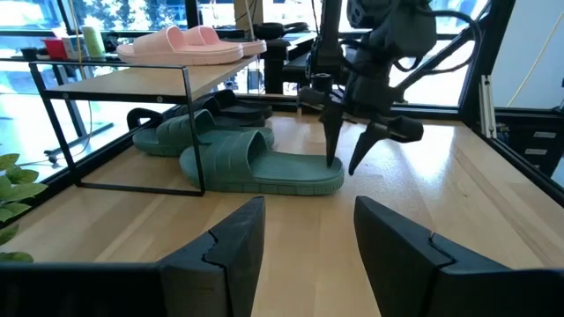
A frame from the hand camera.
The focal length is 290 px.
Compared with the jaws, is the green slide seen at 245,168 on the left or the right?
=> left
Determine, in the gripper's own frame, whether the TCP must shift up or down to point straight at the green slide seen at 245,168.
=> Down.
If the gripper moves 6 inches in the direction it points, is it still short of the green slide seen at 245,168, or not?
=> Yes.
